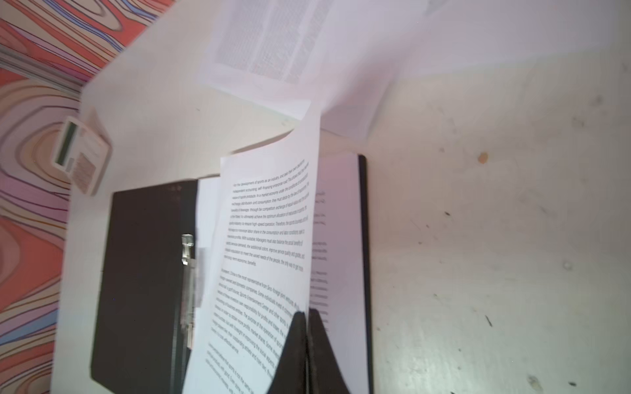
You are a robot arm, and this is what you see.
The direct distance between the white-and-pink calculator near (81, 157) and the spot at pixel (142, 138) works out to 19.9cm.
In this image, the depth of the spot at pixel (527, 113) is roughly 15.2cm.
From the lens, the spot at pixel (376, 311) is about 18.2cm away.
